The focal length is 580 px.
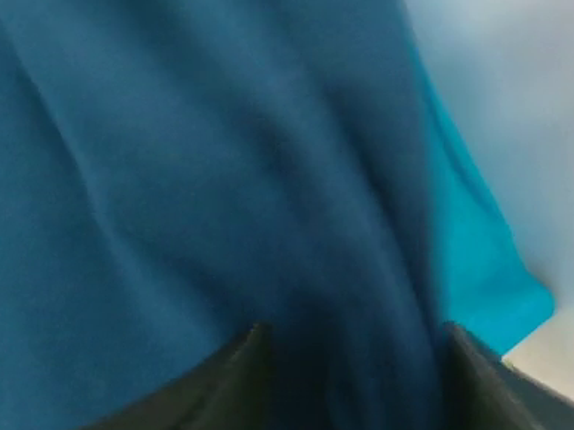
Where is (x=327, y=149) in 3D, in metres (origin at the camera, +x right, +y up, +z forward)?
(0.011, 0.018, 0.163)

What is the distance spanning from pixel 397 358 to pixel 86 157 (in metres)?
0.10

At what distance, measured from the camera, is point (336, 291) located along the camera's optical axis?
15.2cm

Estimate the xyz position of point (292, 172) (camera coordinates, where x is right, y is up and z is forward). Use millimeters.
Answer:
(2, 12, 165)

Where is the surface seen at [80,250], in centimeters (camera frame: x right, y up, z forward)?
(-5.8, -1.0, 17.2)

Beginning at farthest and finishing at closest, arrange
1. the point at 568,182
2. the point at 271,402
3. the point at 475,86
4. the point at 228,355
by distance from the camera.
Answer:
the point at 475,86, the point at 568,182, the point at 271,402, the point at 228,355

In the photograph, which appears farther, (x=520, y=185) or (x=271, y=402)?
(x=520, y=185)

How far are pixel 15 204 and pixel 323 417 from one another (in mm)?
105

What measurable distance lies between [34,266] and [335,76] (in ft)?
0.33

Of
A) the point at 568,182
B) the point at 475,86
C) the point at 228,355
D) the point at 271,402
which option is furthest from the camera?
the point at 475,86

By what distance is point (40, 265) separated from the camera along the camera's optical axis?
0.558 ft

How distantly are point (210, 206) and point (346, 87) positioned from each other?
5.3 cm

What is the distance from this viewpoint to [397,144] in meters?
0.17

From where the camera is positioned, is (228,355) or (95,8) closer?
(228,355)

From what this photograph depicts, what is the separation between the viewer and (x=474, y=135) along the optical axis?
0.20 m

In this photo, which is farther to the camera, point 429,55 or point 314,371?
point 429,55

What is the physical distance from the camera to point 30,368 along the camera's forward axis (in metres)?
0.16

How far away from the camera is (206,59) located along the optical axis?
17.3cm

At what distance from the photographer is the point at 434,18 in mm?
195

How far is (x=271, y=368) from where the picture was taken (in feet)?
0.47

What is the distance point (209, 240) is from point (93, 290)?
0.114 ft

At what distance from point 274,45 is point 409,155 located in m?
0.05

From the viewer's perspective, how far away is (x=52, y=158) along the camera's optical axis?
17.9 centimetres
